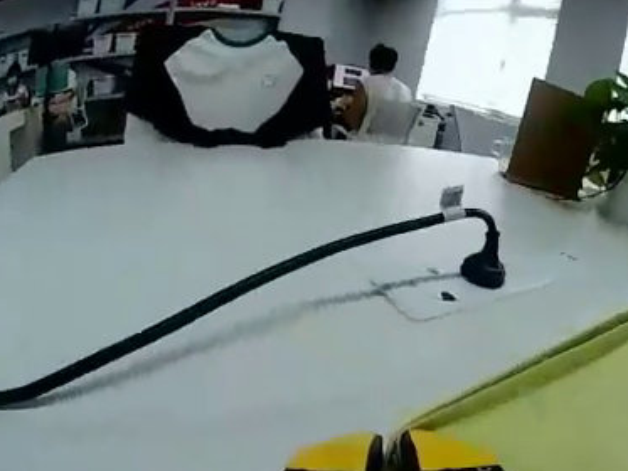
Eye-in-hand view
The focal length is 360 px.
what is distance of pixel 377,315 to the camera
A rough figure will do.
about 0.20 meters
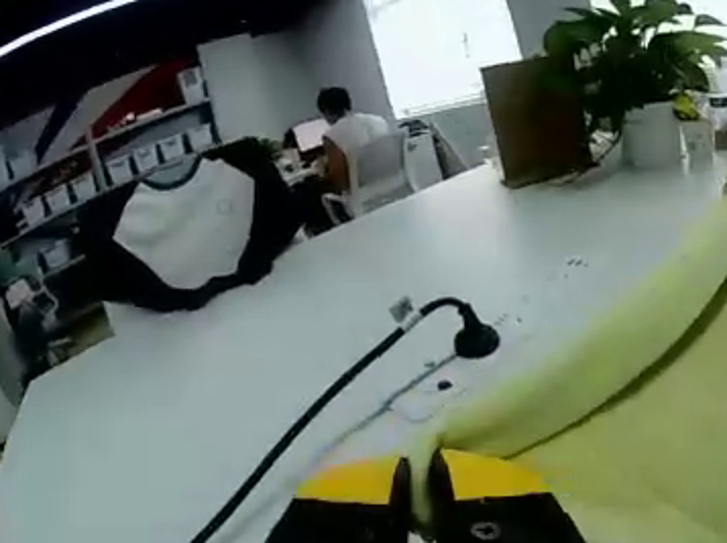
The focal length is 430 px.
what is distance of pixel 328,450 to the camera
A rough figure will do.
about 0.28 meters
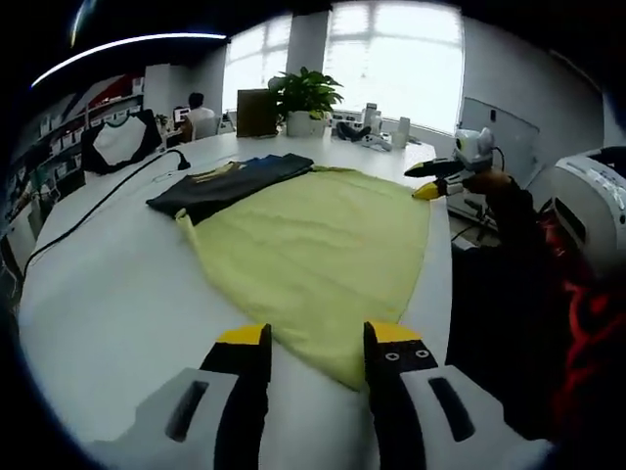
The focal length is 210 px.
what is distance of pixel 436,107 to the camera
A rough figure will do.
about 1.67 meters
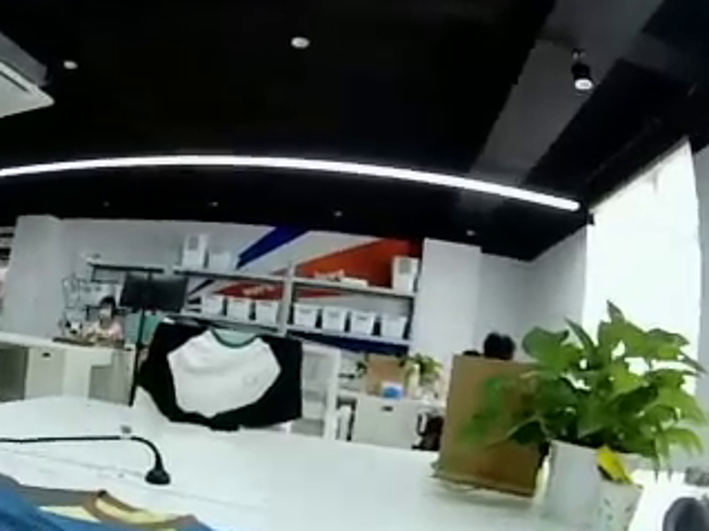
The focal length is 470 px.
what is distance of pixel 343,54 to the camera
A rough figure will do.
about 2.86 meters
